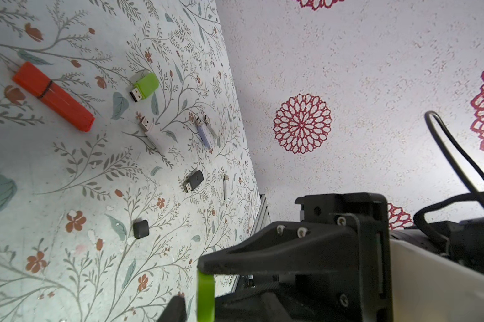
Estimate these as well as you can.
Operator: Suppose I rotate this shot 90° counterclockwise to make it portrait. Will the uncapped white drive located at [153, 132] sit lower or higher in the frame than the capped orange drive located at [53, 97]?
Robot: Higher.
Operator: Say the uncapped white drive located at [153, 132] is blown leftward. Does it drift toward the edge or the middle of the image?
Robot: The edge.
Operator: A vertical partition drawn in the image halfway between the capped orange drive located at [53, 97] and the green usb drive located at [144, 86] splits the picture in two. Which part holds the green usb drive located at [144, 86]: right or left?
Robot: Right.
Operator: Would turning the camera left reduce the error in centring the green usb drive located at [144, 86]?
Robot: Yes.
